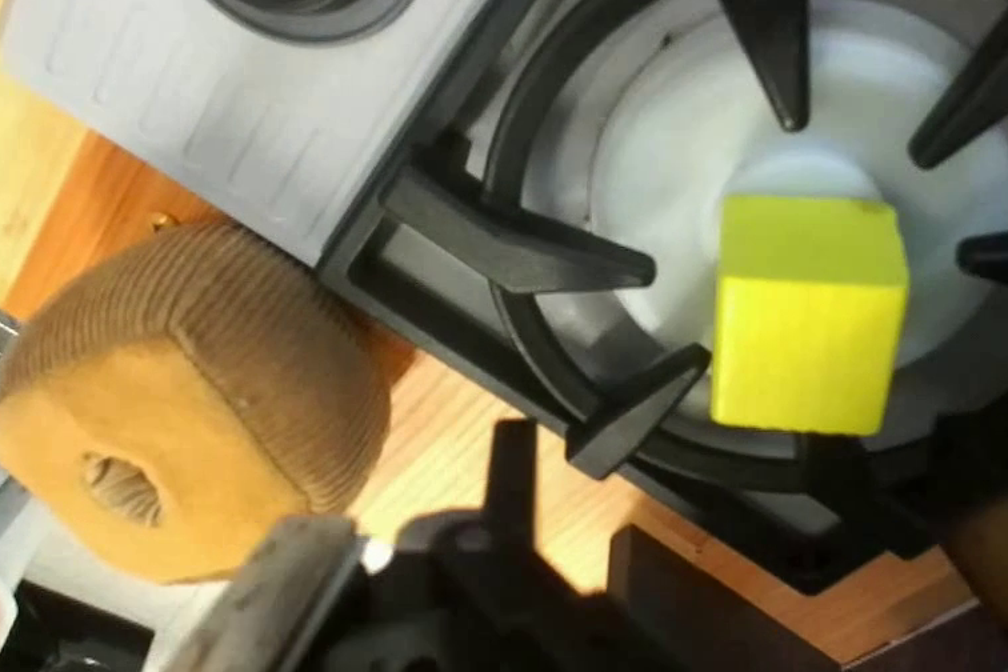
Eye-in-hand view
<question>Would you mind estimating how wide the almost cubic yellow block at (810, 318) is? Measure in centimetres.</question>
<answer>2.8 centimetres</answer>
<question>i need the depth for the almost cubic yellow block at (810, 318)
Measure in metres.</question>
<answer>0.148 metres</answer>
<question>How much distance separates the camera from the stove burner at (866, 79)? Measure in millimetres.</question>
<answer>153 millimetres</answer>
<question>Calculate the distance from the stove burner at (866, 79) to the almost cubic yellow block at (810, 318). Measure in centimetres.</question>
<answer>3.9 centimetres</answer>
